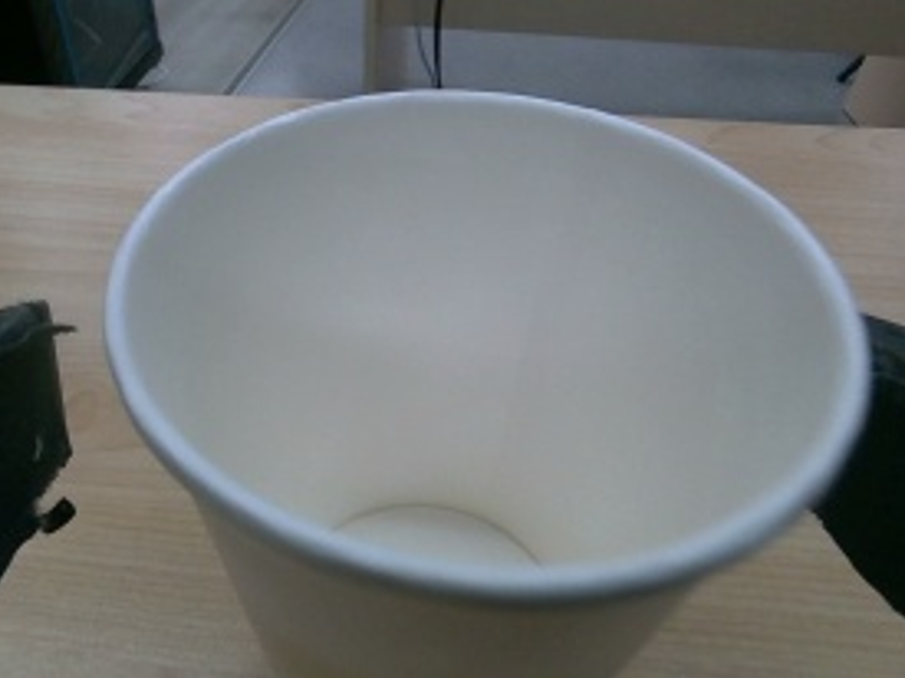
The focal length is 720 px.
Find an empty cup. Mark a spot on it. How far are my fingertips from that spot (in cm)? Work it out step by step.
Where the fingertips would meet: at (410, 327), depth ≈ 11.2 cm
Empty cup: at (482, 386), depth ≈ 12.7 cm
Forward = object depth - fingertip depth = 12.7 - 11.2 = 1.5 cm
Right of the fingertips ≈ 1.4 cm
Down from the fingertips ≈ 1.1 cm
Distance = √(forward² + right² + down²) = √(1.5² + 1.4² + 1.1²) = 2.3 cm
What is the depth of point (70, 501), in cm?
15.6
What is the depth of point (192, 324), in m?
0.086
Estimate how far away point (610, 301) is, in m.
0.104
